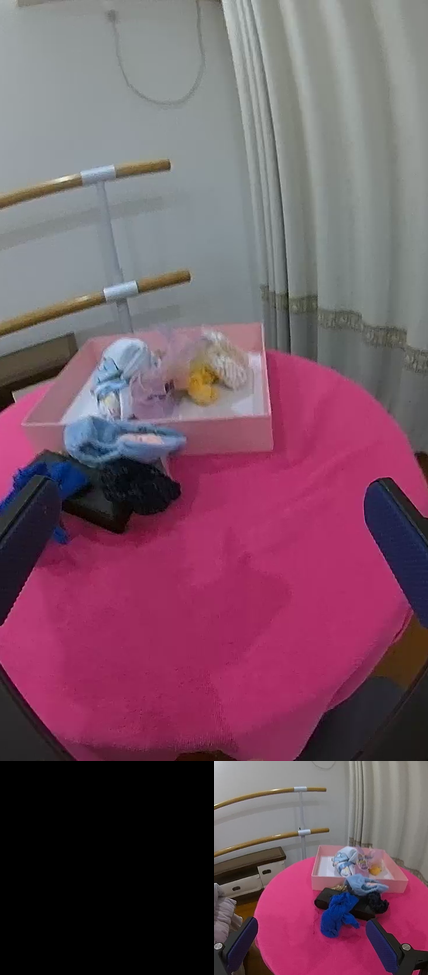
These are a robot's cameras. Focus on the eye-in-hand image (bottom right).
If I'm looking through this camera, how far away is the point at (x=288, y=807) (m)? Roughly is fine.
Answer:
1.34 m.
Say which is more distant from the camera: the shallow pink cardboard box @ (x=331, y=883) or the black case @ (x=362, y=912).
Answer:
The shallow pink cardboard box.
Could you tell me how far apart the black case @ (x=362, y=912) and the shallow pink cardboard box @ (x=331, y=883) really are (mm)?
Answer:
133 mm.
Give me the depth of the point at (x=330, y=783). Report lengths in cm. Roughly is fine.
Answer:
134 cm.
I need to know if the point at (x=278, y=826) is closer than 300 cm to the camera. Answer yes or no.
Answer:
Yes.
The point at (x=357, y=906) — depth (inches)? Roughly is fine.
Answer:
12 in.
